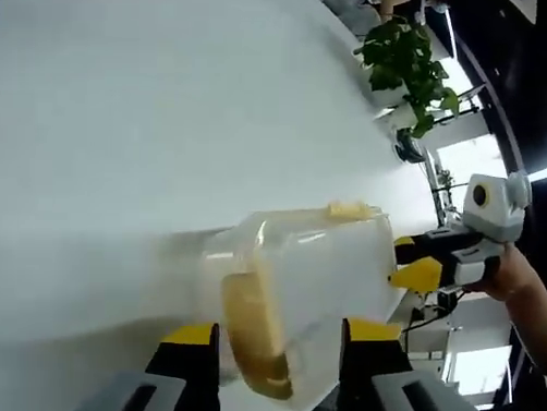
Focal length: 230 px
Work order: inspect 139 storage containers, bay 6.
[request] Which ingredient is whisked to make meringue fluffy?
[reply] Egg whites
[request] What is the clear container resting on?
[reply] The white table
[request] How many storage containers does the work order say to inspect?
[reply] The work order says to inspect 139 storage containers.
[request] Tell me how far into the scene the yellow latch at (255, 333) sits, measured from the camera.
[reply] 8.9 cm
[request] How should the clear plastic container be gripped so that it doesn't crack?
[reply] Gently, by its opposite sides
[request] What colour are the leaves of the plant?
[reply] Green
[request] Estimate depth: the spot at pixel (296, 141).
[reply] 25.2 cm
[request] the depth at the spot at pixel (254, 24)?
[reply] 25.9 cm
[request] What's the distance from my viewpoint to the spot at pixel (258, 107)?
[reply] 22.0 cm
